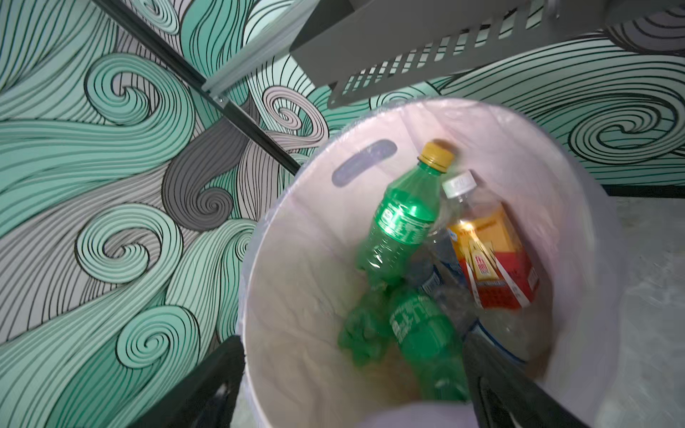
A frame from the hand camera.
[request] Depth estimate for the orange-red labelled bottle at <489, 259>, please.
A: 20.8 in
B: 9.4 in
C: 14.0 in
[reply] B
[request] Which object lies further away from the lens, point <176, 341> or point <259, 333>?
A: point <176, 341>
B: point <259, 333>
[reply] A
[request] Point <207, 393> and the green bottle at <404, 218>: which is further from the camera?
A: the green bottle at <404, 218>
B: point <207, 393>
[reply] A
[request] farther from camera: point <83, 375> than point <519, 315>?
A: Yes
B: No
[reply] A
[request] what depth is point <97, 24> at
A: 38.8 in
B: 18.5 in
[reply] B
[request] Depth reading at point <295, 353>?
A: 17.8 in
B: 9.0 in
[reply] B
